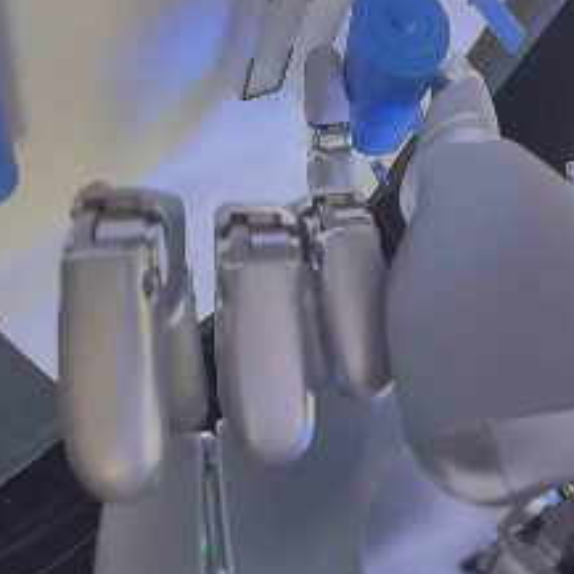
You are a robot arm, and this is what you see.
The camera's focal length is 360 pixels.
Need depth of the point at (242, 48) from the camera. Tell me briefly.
0.112 m or so.

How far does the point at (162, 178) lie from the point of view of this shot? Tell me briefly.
I'd estimate 0.155 m.

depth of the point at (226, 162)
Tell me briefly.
Looks like 0.179 m.

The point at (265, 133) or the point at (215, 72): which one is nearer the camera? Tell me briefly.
It looks like the point at (215, 72) is nearer.

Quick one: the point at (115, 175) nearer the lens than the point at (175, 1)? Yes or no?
no

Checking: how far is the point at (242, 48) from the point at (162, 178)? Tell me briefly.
I get 0.064 m.

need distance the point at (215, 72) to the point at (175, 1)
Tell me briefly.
Around 0.034 m.

